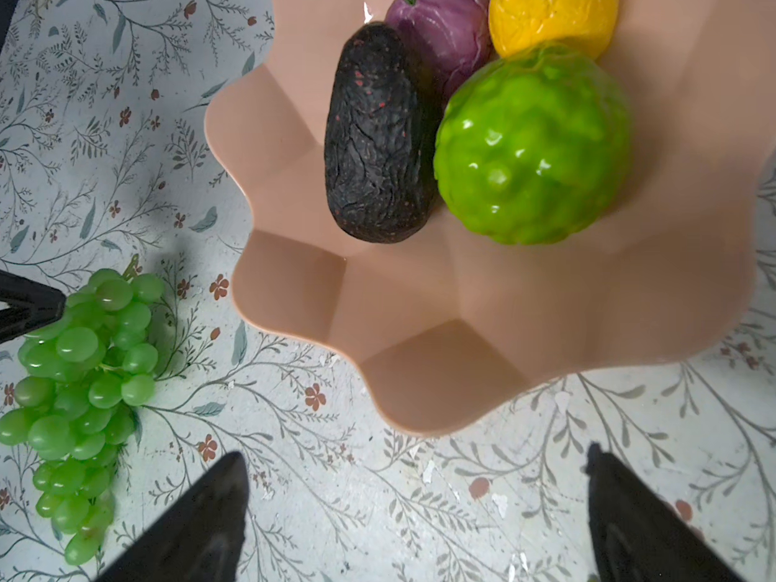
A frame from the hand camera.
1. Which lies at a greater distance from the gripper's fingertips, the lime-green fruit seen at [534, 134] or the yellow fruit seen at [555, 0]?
the yellow fruit
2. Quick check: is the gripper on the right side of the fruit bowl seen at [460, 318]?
nope
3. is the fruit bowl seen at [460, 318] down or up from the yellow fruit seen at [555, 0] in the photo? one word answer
down
